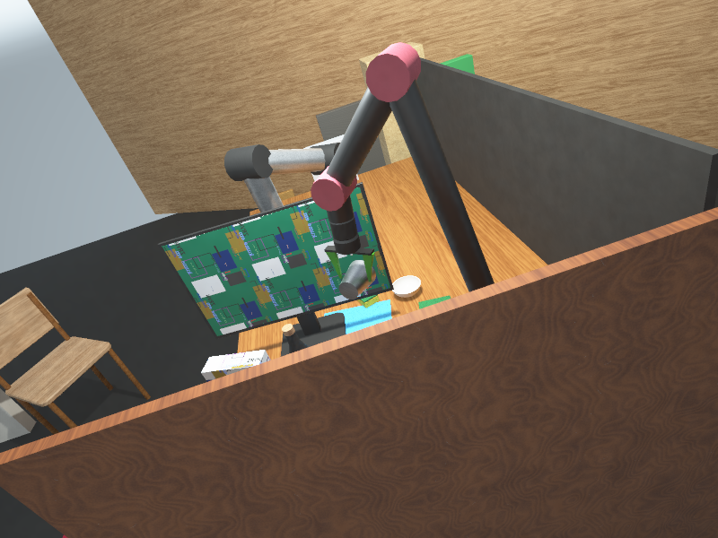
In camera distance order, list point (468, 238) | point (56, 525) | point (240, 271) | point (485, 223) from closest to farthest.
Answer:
point (56, 525), point (468, 238), point (240, 271), point (485, 223)

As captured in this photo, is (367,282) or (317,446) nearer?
(317,446)

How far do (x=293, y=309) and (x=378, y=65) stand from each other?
87.1 cm

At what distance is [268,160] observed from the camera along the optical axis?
1376 mm

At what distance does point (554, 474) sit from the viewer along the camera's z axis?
28.81 inches

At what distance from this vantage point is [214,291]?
1318mm

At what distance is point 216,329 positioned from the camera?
54.87 inches

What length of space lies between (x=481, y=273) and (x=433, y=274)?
69.8 cm

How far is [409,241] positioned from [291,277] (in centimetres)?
63.5

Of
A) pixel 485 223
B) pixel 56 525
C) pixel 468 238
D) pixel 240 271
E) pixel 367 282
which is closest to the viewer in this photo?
pixel 56 525

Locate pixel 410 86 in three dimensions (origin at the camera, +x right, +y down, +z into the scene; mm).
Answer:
(81, -287, 687)

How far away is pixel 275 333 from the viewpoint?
5.009ft

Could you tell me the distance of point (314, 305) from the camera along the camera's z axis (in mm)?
1375

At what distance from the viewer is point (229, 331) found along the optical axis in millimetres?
1402

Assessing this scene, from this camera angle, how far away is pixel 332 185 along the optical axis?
83.4 centimetres

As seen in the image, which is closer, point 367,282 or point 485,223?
point 367,282

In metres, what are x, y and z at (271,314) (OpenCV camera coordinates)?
(-0.276, 0.143, 1.380)

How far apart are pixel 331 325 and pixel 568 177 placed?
82.8 centimetres

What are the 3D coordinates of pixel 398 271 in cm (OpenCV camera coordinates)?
(14.5, 0.8, 162.9)

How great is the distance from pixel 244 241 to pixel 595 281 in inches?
36.96

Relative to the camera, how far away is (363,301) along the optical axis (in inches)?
58.30

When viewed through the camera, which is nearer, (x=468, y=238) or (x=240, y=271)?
(x=468, y=238)

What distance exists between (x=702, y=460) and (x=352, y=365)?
72.6 cm
